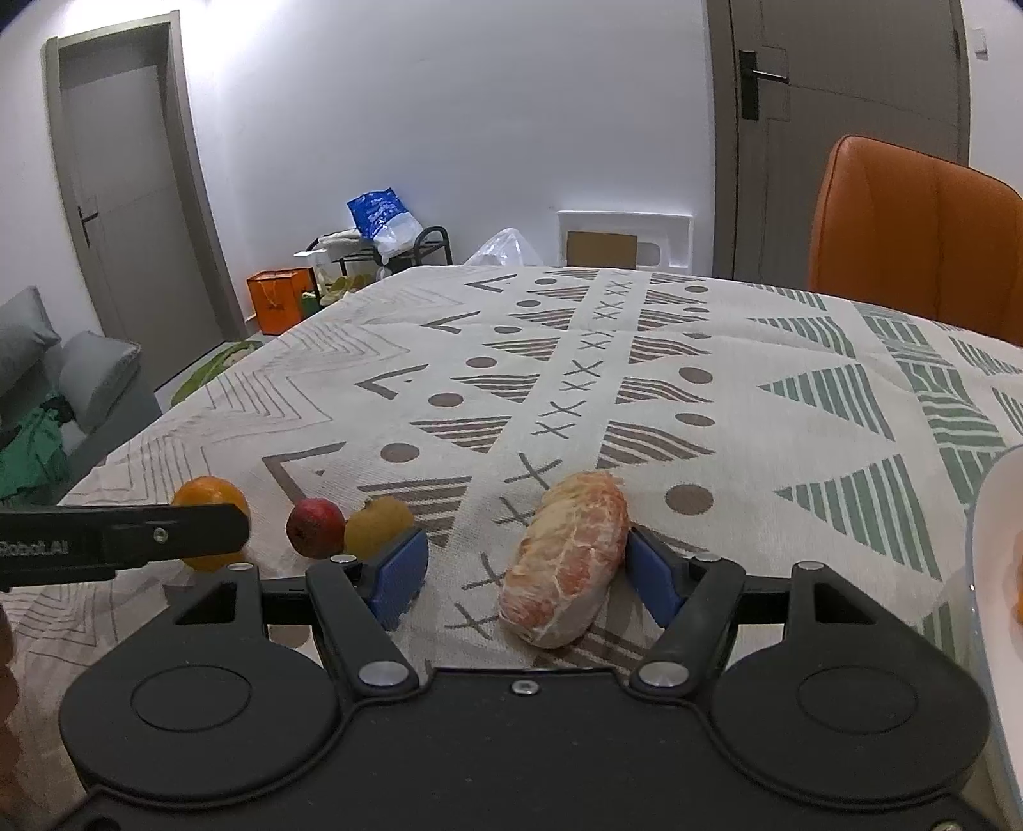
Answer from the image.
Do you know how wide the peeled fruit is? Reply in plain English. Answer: That'd be about 29 mm.
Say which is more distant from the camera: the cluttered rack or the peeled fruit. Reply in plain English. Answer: I'd go with the cluttered rack.
